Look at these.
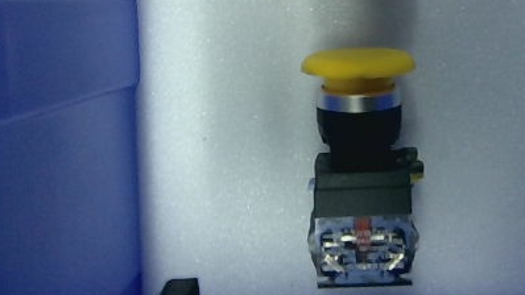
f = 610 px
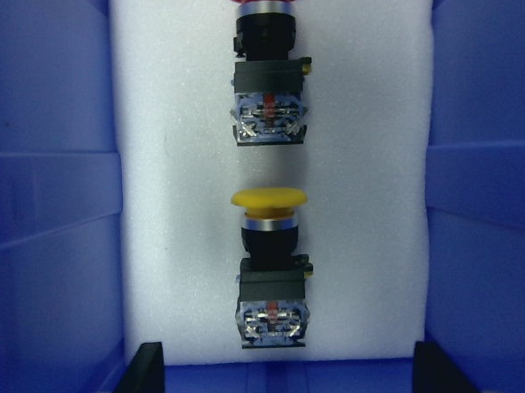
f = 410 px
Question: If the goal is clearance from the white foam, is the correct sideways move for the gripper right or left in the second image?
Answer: Left.

